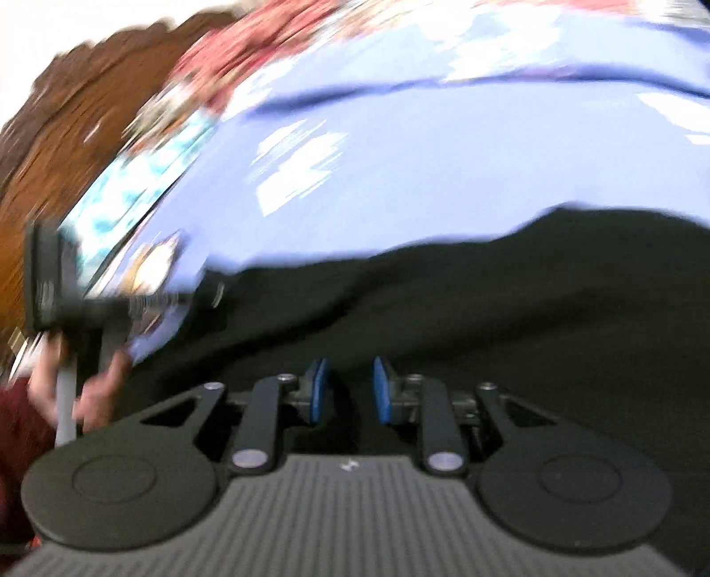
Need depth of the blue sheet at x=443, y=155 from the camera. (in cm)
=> ~27.9 cm
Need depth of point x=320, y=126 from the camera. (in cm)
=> ~45.6 cm
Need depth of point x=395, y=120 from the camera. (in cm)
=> ~36.8 cm
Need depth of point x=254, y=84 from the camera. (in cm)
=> ~74.0 cm
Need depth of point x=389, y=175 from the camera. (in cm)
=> ~29.8 cm
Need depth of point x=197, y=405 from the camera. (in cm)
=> ~7.6 cm
